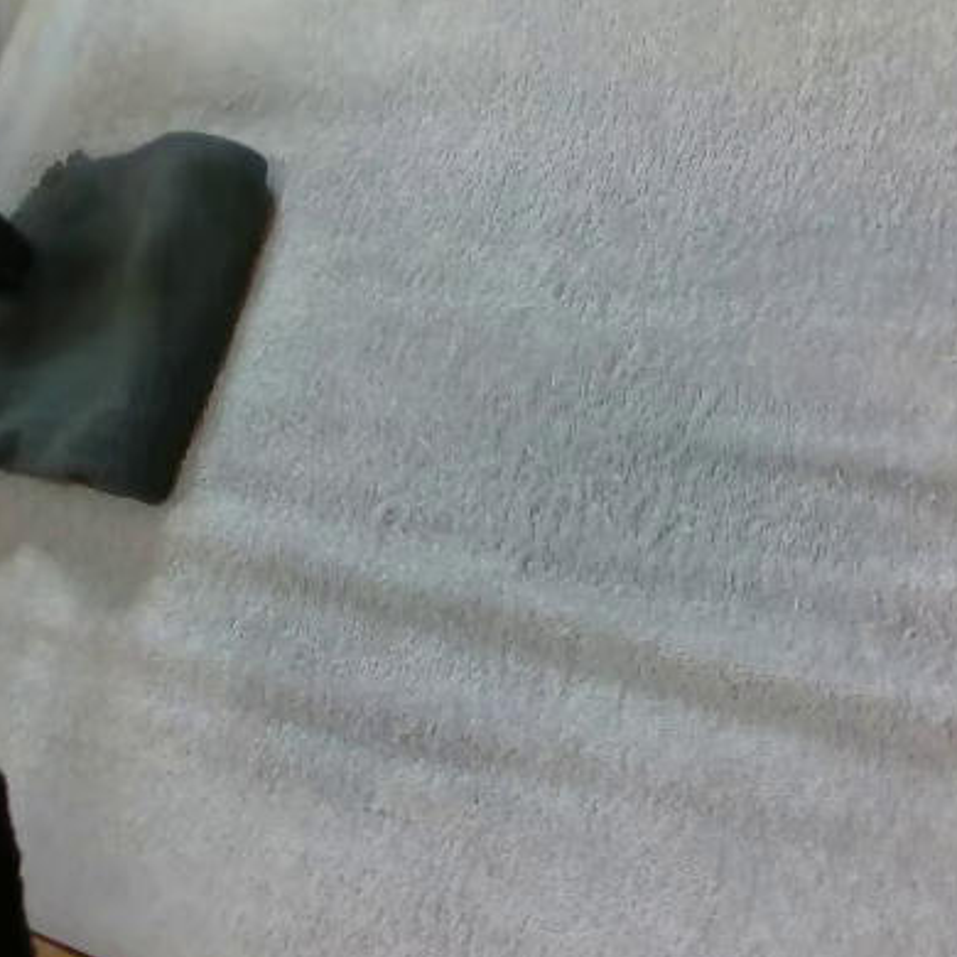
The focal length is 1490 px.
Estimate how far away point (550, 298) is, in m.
0.49
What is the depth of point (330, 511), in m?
0.52
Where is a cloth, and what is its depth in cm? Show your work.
Position in the image: (77, 379)
Endpoints: (36, 475), (174, 136)
Span in pixels = sqrt((174 - 36)**2 + (475 - 136)**2) = 366 px
True span ~ 14.4 cm
Depth = focal length * true span / span in pixels = 1490 * 14.4 / 366 = 58.6 cm
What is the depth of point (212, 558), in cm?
54.6
